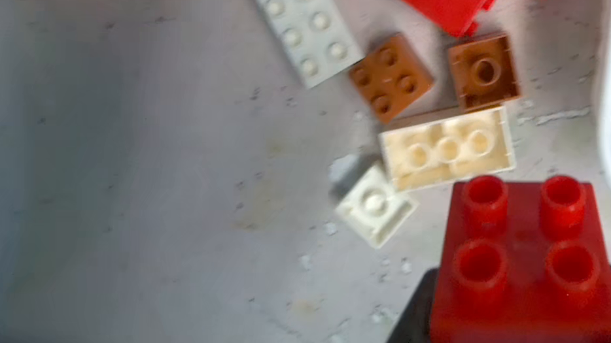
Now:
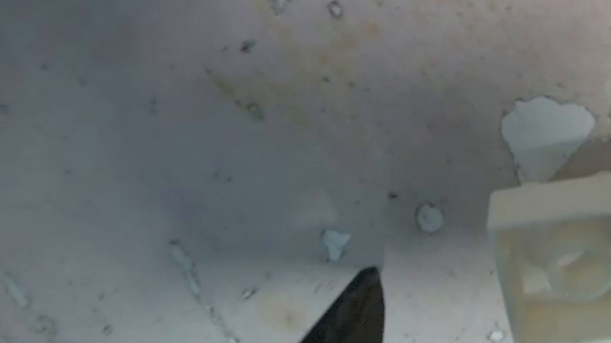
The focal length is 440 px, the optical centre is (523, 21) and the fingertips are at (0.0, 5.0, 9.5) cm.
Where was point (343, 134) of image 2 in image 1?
[284, 215]
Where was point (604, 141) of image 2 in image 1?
[362, 159]
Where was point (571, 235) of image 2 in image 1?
[363, 196]
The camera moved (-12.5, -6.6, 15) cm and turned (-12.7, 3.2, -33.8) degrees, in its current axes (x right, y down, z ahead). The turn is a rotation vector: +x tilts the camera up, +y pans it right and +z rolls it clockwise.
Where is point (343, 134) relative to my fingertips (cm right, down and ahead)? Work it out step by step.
Match in image 1: (284, 215)
Lens distortion: small, but non-square pixels can throw off triangulation
Estimated depth ≈ 8.9 cm
Right of the camera ≈ -3.6 cm
Down from the camera ≈ 2.1 cm
Offset = (right, down, depth) - fingertips = (-3.6, 2.1, 8.9) - (0.0, 5.0, 9.5) = (-3.6, -2.9, -0.6) cm
Between the fingers? no
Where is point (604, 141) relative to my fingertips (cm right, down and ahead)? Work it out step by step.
Match in image 1: (362, 159)
Lens distortion: small
Without the rotation = (362, 159) rotated by (12.7, -3.2, 33.8) degrees = (316, -54)
Shift in x = 316 - 604 = -288 px
Pixels from centre = 316 - 523 = -207 px
Depth = (focal length * move right - pixels from centre * move ahead) / shift = (440 * (-12.5) - (-207) * 15) / (-288) = (-5500 - (-3105)) / (-288) = -2395 / (-288) = 8.3 cm
Right of the camera ≈ 1.6 cm
Down from the camera ≈ 2.1 cm
Offset = (right, down, depth) - fingertips = (1.6, 2.1, 8.3) - (0.0, 5.0, 9.5) = (1.6, -2.9, -1.2) cm
Between the fingers? no
